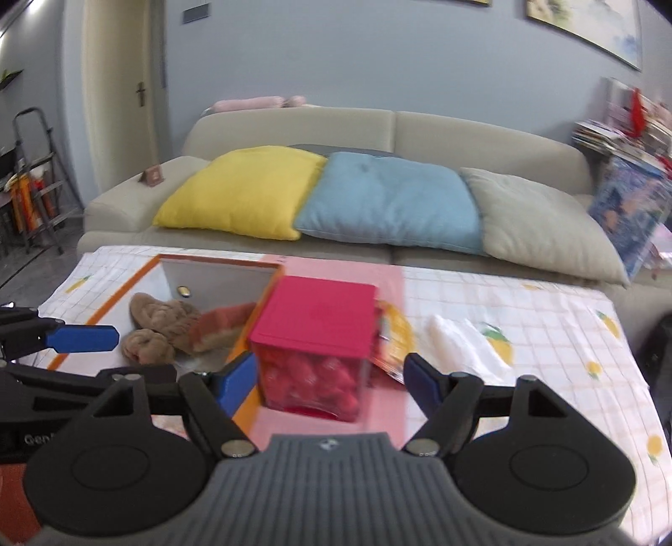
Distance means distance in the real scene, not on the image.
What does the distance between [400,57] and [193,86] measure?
1072 millimetres

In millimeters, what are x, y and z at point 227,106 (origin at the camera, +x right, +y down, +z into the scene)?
(-518, -876, 1325)

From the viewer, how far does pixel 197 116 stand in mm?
1425

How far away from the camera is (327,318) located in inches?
12.61

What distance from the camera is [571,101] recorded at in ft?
3.338

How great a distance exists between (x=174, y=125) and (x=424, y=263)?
1.609 m

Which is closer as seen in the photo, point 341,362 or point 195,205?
point 341,362

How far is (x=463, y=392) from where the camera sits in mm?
78

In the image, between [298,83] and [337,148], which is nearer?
[337,148]

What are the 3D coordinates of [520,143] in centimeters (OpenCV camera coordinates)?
(81.7, -60.5, 108.8)

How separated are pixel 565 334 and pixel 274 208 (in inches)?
25.66

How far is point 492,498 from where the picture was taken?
4.0cm

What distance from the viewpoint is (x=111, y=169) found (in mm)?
2059

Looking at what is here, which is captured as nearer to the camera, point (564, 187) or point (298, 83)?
point (564, 187)

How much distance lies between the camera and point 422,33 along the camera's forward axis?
40.88 inches

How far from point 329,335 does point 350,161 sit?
659 mm

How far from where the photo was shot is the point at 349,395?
1.050 feet

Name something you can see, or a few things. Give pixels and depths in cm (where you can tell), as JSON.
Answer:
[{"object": "open box", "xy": [218, 265], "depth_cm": 42.7}, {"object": "pink-lidded clear box", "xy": [318, 314]}]
